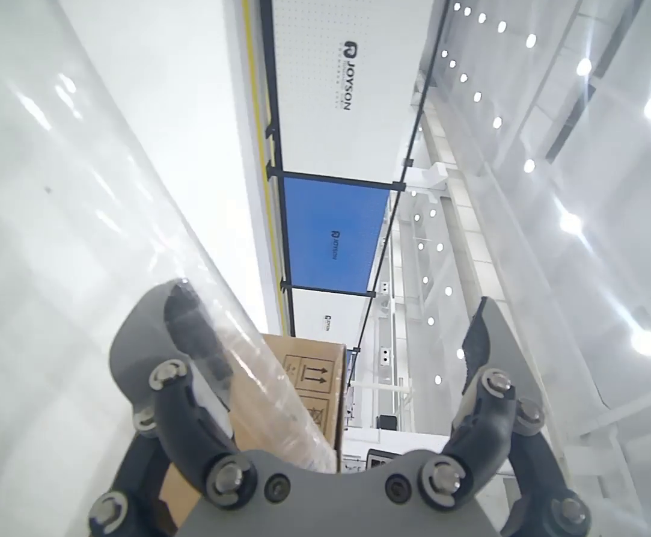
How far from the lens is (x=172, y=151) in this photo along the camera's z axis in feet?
0.81

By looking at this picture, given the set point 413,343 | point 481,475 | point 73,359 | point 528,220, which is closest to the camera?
point 481,475

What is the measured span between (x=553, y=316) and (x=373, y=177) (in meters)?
4.65

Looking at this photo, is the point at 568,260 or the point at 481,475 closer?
the point at 481,475

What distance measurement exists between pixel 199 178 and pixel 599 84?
6347 mm

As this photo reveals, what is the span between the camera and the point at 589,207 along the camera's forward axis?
422.9 cm

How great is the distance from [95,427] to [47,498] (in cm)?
4.5

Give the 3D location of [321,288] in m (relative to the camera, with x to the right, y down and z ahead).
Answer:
(-0.033, 0.240, 3.373)

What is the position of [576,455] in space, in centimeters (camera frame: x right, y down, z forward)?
(386.4, 288.0, 383.2)

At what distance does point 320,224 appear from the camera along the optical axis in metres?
2.75

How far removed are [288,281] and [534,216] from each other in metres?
5.08

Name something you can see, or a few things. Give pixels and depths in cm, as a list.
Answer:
- box (308, 371): 27.1 cm

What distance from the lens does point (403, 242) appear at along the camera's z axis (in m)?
7.74

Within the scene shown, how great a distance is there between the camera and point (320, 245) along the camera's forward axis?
2937 mm

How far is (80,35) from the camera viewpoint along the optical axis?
150mm

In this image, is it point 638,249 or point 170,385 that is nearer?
point 170,385

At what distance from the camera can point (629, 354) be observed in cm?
345.3

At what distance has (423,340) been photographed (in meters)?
6.95
